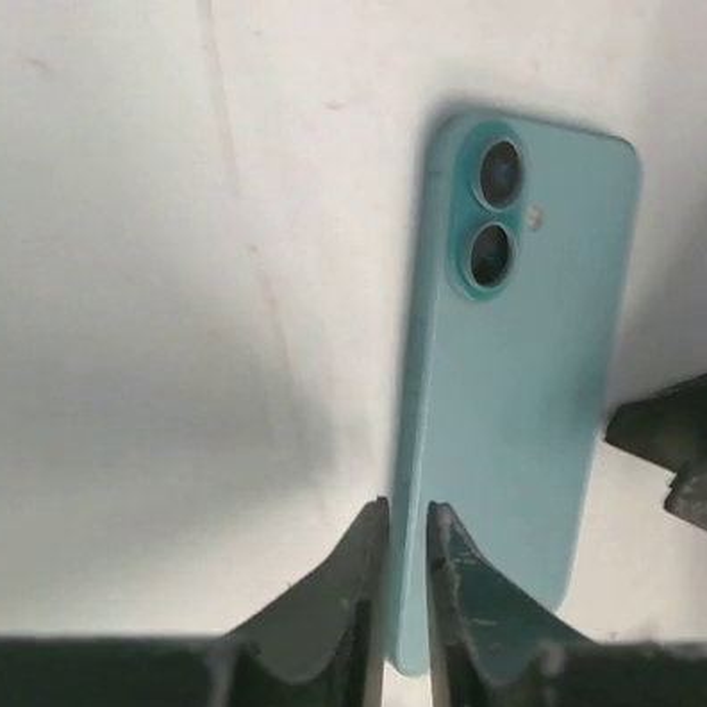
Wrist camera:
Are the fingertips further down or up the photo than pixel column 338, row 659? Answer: Up.
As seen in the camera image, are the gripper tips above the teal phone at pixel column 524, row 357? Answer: No.
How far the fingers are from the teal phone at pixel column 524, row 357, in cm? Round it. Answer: 7 cm.
